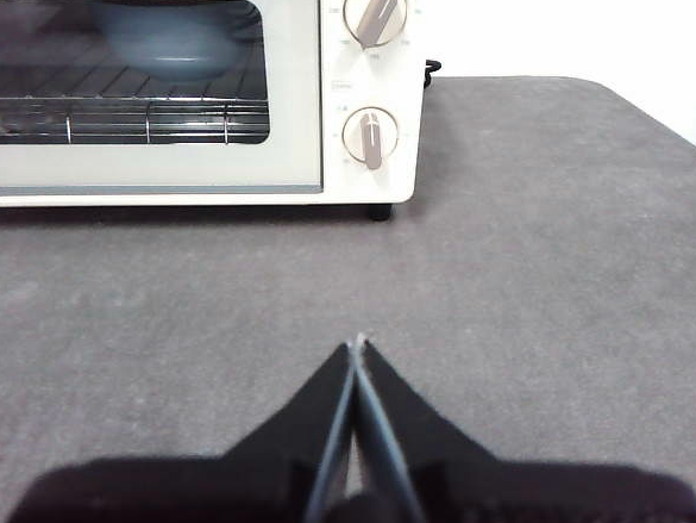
When you look at this photo, can you tell me which of the two, the surface at 230,150 or the surface at 593,138, is positioned farther away from the camera that took it?
=> The surface at 593,138.
Find the distance between the surface at 89,437 and the camera. No need to be exact.
=> 25 centimeters.
Camera distance of the surface at 553,101? No need to be exact.
=> 65 centimeters.
Distance of the surface at 687,337 from the lens? No need to be exact.
=> 31 centimeters.
Is the surface at 24,474 nearer than 10 centimeters to the camera or not?
=> No.
How far off is the surface at 230,150 from the surface at 687,337? No need to be exact.
=> 30 centimeters.
Say how far the surface at 671,156 is from the surface at 593,138. No need to be exact.
=> 8 centimeters.
How much distance separates the camera from the surface at 671,156? No need to be exact.
=> 53 centimeters.
